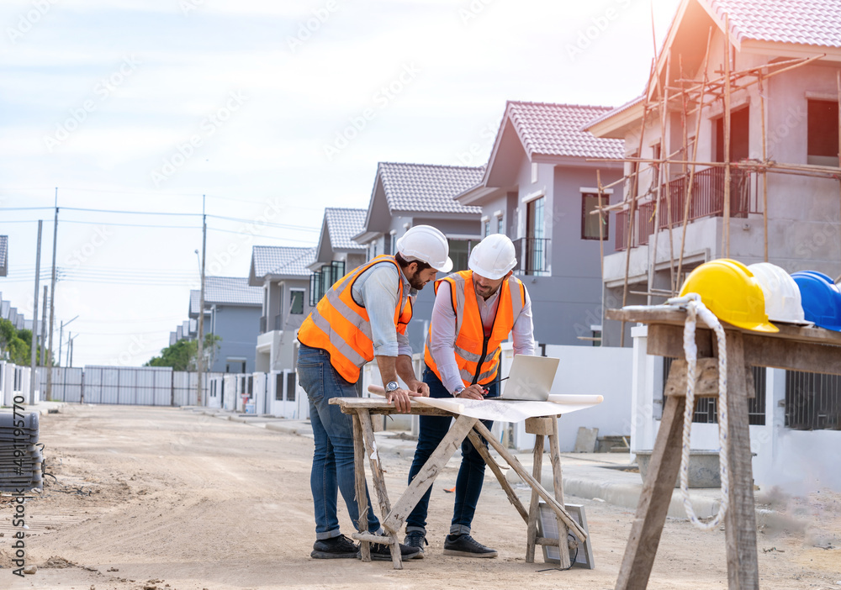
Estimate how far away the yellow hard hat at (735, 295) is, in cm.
360.2
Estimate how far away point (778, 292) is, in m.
3.71
